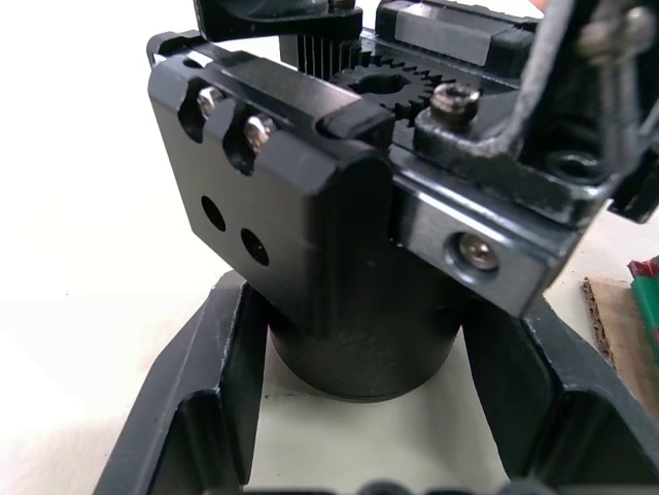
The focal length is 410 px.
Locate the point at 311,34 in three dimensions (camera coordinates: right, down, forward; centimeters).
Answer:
(-0.3, -4.0, 7.6)

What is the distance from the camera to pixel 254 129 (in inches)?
2.11

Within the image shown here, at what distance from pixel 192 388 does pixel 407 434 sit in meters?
0.05

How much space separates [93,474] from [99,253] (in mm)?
65

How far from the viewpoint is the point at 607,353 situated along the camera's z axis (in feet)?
0.36

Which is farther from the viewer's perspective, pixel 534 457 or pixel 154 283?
pixel 154 283

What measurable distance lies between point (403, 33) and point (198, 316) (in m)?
0.06

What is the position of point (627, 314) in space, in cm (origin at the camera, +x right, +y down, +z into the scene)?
(8.6, 1.9, 11.5)

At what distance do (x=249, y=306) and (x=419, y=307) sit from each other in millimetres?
30

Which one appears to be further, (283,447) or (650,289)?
(650,289)

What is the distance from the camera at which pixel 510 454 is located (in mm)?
69

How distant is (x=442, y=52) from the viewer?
73 mm

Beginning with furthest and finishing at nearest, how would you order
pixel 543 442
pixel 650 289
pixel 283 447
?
pixel 650 289
pixel 283 447
pixel 543 442

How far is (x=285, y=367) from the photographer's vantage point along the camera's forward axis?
0.325ft

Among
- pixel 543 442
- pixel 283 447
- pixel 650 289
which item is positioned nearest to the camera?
pixel 543 442

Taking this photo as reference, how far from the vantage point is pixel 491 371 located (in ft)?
0.25

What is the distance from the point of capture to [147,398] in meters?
0.06

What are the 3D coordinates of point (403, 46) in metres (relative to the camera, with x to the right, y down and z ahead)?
(0.014, -0.038, 0.077)

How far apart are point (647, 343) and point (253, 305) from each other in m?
0.10

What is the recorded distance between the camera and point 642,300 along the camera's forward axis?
110 millimetres

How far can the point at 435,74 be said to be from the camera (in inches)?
2.60
